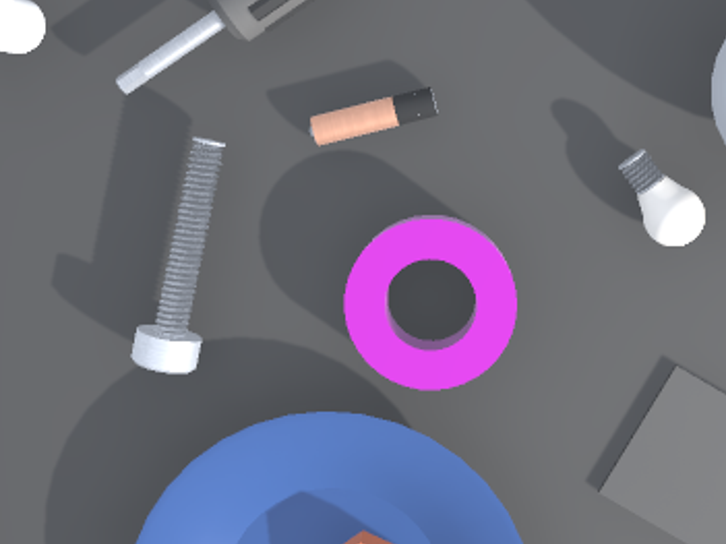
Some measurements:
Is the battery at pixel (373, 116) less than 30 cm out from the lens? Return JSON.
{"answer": false}
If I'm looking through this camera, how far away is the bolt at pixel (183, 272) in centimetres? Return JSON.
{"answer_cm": 41}
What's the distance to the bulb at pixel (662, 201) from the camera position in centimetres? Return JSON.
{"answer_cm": 40}
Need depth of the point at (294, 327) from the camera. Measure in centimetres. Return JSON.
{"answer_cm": 43}
